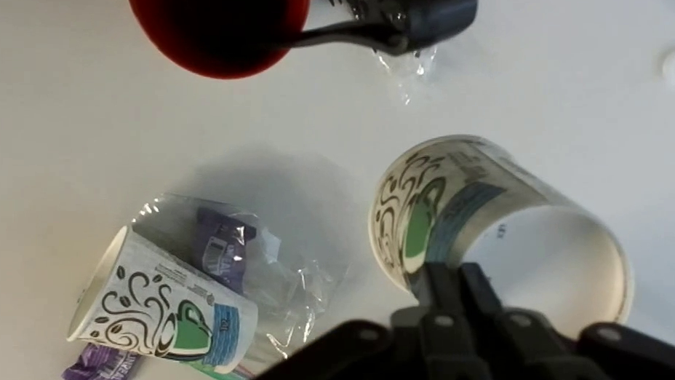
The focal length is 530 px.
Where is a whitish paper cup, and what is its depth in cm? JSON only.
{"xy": [464, 210], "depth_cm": 17.7}
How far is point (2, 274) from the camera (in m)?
0.410
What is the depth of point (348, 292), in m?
0.465
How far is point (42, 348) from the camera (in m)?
0.439
